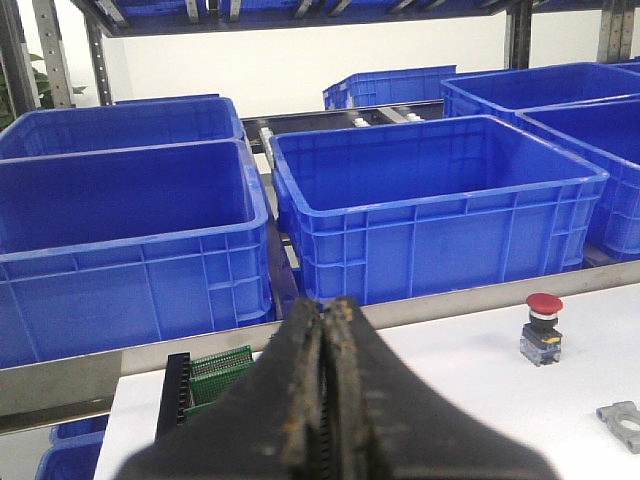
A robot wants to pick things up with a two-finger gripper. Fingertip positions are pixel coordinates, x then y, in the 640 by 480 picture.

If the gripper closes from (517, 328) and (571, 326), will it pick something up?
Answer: Yes

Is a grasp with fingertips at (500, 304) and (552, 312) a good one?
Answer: No

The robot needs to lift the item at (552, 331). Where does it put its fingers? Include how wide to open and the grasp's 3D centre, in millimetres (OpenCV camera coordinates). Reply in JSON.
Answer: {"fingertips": [[515, 320], [571, 329]], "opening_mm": 58, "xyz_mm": [254, 123, 565]}

